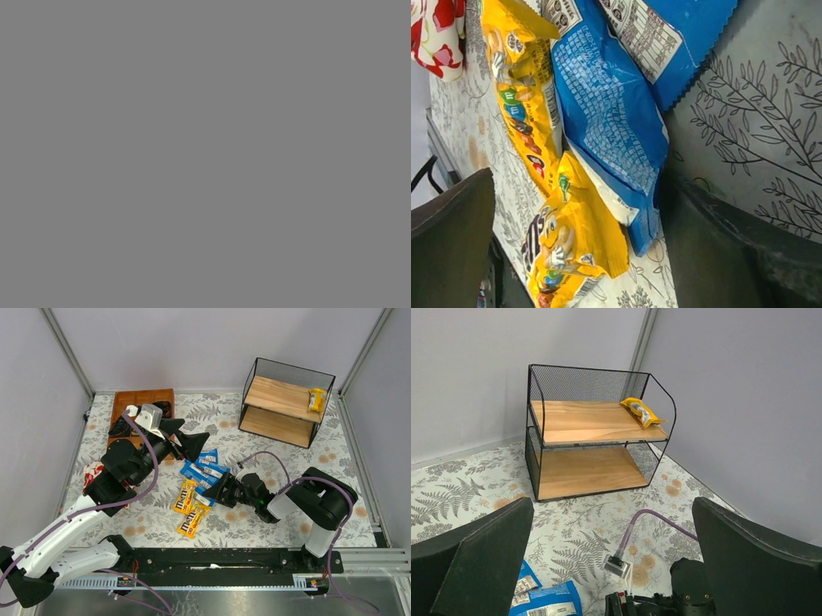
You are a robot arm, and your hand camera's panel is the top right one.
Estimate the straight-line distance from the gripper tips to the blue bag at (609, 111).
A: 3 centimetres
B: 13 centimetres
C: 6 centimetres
A
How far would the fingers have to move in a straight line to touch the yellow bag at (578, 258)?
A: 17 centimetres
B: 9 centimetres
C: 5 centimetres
C
